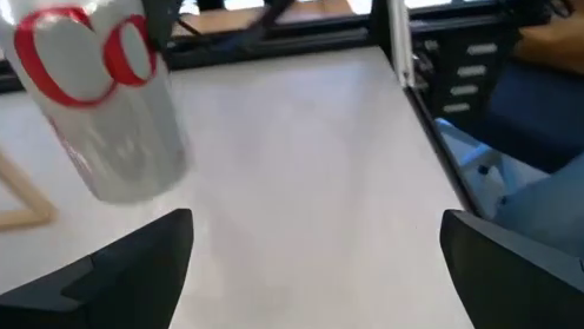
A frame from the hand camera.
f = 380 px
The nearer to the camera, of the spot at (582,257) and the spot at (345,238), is the spot at (345,238).
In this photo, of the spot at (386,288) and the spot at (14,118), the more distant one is the spot at (14,118).
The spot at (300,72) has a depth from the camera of 58.4 centimetres.
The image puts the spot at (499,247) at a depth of 8.3 centimetres.
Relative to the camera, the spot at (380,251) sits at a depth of 39.4 centimetres.
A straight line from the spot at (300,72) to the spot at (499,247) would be 52.6 centimetres long.
